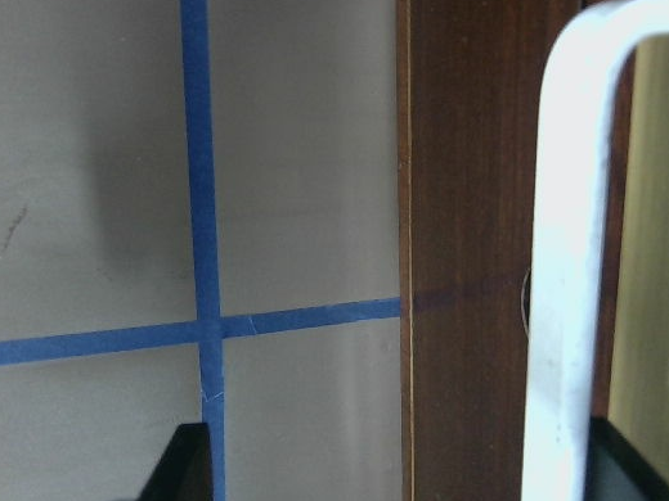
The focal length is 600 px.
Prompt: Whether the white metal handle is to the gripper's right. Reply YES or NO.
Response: YES

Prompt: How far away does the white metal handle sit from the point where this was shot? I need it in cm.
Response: 10.6

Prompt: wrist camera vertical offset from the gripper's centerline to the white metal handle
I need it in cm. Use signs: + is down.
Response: -9.4

